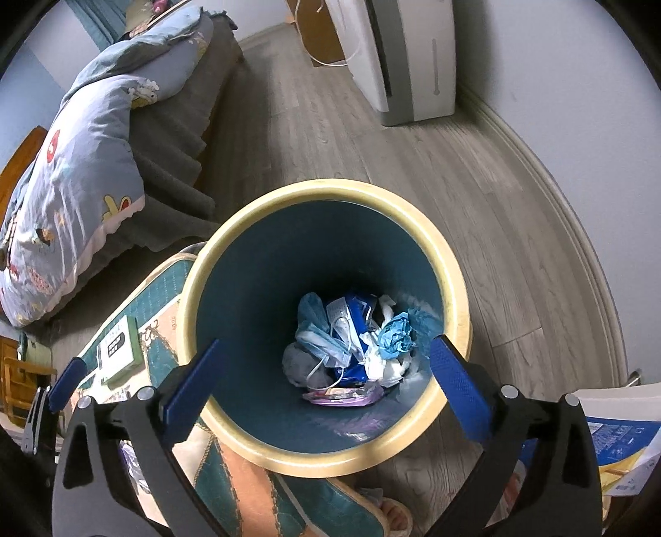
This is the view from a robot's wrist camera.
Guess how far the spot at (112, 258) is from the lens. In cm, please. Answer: approximately 51.9 centimetres
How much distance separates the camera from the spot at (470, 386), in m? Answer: approximately 0.071 metres
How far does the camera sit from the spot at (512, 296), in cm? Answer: approximately 37.6 centimetres
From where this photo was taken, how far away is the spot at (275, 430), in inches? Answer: approximately 8.1 inches
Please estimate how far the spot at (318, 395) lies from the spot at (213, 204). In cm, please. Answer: approximately 46.7 centimetres
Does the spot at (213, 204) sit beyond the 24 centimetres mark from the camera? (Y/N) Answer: Y
